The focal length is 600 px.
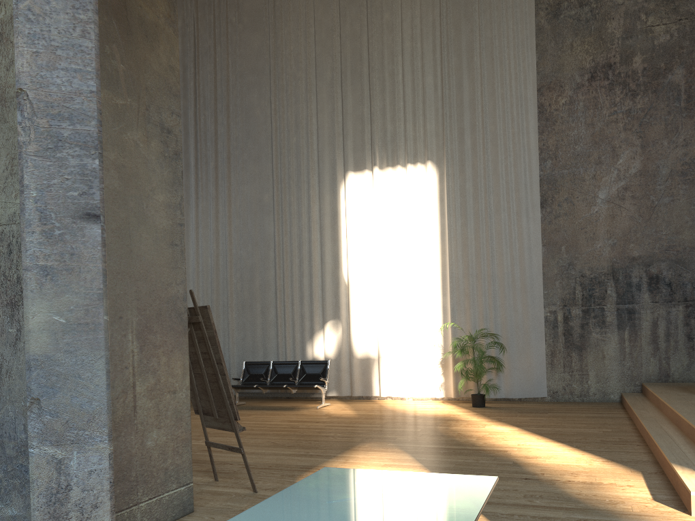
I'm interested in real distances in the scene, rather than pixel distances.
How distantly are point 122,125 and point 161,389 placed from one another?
1739mm

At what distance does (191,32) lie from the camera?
1359 cm

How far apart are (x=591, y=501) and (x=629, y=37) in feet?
29.1

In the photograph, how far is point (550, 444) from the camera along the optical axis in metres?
6.40

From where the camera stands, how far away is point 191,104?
13396mm

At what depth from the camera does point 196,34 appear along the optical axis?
13.5m

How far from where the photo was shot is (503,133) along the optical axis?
11.0 meters

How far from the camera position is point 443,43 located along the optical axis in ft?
37.7

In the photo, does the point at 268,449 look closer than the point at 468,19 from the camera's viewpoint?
Yes

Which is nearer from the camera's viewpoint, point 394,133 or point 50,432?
point 50,432

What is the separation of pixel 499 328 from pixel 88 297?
353 inches

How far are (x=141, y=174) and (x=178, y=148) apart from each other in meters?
0.50

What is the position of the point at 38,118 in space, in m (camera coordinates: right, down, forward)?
(-1.29, -0.59, 2.59)

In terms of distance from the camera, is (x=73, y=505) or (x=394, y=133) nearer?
(x=73, y=505)

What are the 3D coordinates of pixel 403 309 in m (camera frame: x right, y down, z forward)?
(1.04, 0.92, 11.22)

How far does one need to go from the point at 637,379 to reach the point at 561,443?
4.23 metres

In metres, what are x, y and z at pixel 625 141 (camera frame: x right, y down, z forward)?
(4.65, -1.96, 10.38)

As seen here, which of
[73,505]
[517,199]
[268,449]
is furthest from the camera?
[517,199]

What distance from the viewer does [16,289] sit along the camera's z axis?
3.54m

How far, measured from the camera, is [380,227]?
38.0ft

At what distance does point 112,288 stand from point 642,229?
29.7ft

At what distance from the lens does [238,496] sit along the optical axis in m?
4.59

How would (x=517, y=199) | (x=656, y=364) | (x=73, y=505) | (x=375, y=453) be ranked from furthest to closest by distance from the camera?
(x=517, y=199), (x=656, y=364), (x=375, y=453), (x=73, y=505)
